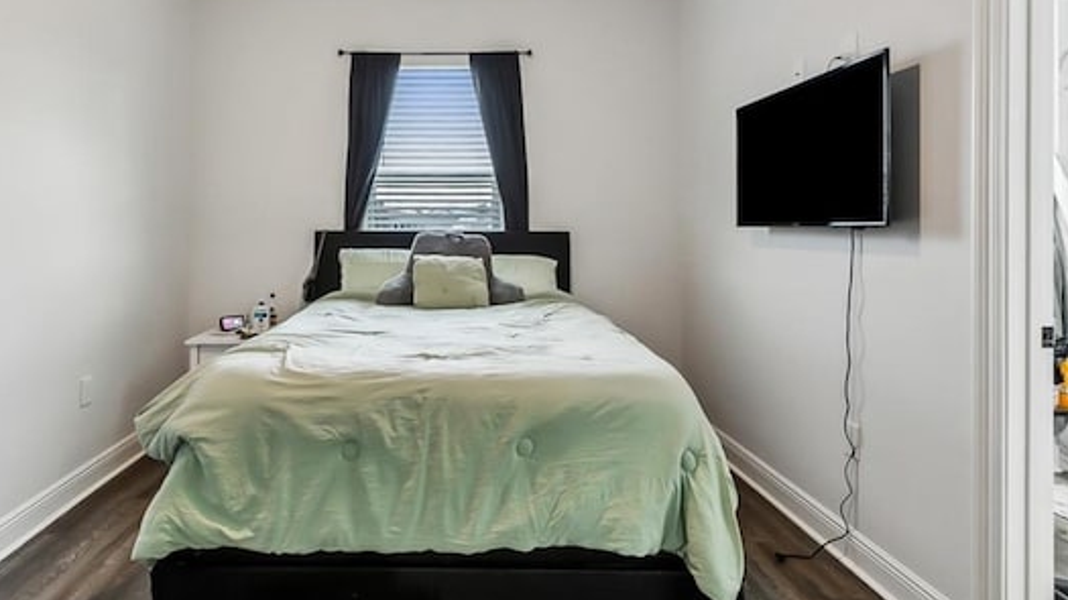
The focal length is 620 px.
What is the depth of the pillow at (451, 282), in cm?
308.6
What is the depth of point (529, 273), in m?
3.459
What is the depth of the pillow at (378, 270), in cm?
347.3
